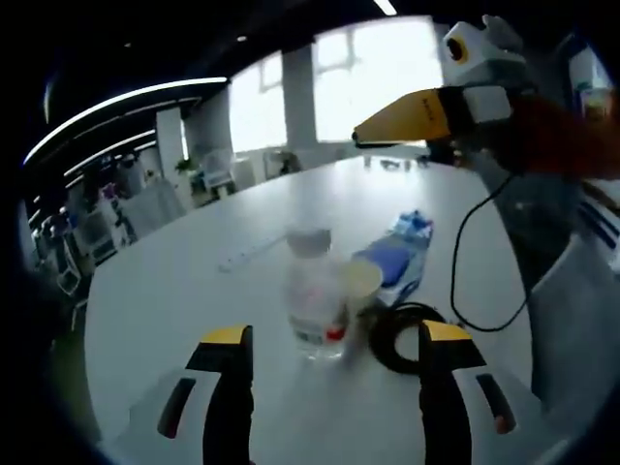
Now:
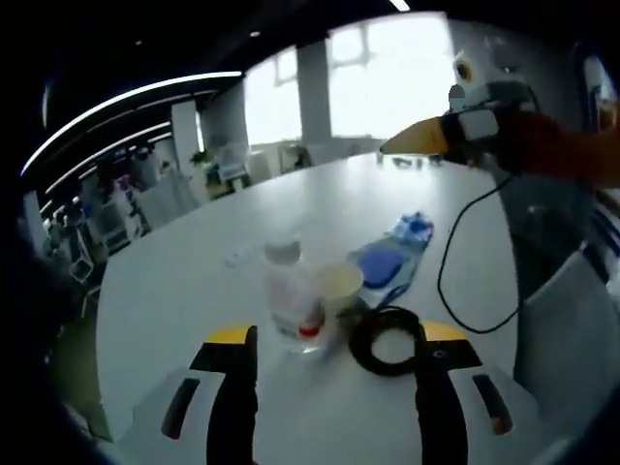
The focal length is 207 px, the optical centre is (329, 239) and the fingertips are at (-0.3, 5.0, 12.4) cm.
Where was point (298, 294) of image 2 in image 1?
[318, 293]
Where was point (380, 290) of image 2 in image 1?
[391, 288]
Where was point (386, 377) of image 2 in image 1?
[408, 375]
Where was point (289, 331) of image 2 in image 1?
[311, 335]
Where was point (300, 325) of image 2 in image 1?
[328, 327]
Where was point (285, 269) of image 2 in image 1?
[311, 263]
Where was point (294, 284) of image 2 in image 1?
[314, 282]
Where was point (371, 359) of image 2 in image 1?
[396, 358]
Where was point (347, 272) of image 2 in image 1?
[362, 270]
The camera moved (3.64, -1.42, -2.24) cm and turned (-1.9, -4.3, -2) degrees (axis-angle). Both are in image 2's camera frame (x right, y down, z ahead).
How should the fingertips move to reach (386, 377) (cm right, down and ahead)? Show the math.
Match in image 1: (408, 375)
Lens distortion: too large to triangulate
Estimated depth ~ 21.2 cm
Right of the camera ~ 7.1 cm
Down from the camera ~ 17.5 cm
From the fingertips = (right, down, depth) - fingertips = (7.1, 17.5, 21.2) - (-0.3, 5.0, 12.4) = (7.4, 12.5, 8.8) cm
Between the fingers? no
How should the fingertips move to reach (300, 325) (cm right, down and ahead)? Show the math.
Match in image 1: (328, 327)
Lens distortion: small
Corrected for the turn = (328, 327) rotated by (1.9, 4.3, 2) degrees = (341, 319)
Disparity in x = 341 - 300 = 41 px
Pixels from centre = 341 - 329 = 12 px
Depth = (focal length * move right - pixels from centre * move ahead) / disparity = (207 * 3.64 - 12 * (-2.24)) / 41 = (753.48 - (-26.88)) / 41 = 780.36 / 41 = 19.0 cm
Right of the camera ~ -2.9 cm
Down from the camera ~ 8.5 cm
From the fingertips = (right, down, depth) - fingertips = (-2.9, 8.5, 19.0) - (-0.3, 5.0, 12.4) = (-2.6, 3.5, 6.6) cm
Between the fingers? no
